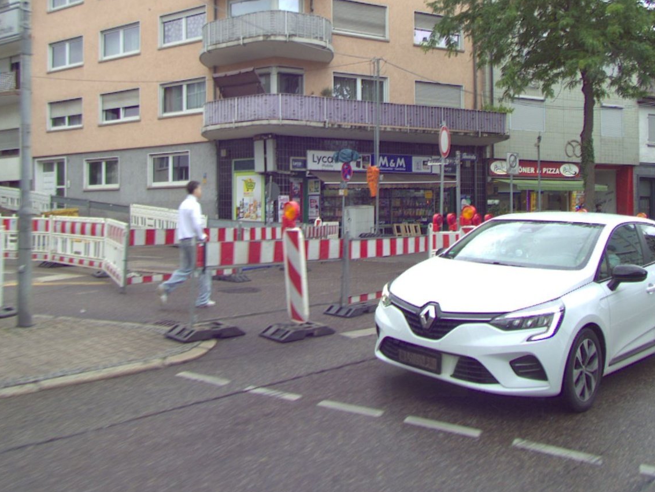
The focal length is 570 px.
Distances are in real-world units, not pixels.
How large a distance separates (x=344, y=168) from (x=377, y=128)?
3017 millimetres

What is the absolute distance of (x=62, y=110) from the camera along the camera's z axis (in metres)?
25.7

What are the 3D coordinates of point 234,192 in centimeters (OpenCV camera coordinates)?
(-353, -194, 2140)

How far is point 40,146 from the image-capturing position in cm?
2631

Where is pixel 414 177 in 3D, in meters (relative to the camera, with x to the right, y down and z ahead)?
(3.27, -2.53, 22.03)

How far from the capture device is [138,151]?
77.4 feet

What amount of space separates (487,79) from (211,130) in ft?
39.3

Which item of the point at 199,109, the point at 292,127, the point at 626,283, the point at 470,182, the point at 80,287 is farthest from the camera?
the point at 470,182

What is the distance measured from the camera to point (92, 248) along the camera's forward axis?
11.3 m

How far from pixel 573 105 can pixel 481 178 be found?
6.04 meters

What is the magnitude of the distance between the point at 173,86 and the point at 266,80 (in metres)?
4.37

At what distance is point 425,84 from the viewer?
23315 mm

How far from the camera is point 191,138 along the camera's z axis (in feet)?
72.6

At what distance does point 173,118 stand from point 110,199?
4.85 metres

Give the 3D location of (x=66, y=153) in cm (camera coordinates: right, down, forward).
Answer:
(-1214, -413, 2564)

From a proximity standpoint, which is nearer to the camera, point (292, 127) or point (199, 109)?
point (292, 127)

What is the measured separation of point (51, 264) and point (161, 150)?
38.5ft

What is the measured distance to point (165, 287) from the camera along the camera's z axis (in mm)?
7843

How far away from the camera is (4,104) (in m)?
28.0

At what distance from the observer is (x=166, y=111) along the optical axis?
75.0ft

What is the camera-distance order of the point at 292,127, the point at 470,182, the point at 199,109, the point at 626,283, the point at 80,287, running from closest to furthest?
the point at 626,283
the point at 80,287
the point at 292,127
the point at 199,109
the point at 470,182

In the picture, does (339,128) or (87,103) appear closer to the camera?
(339,128)
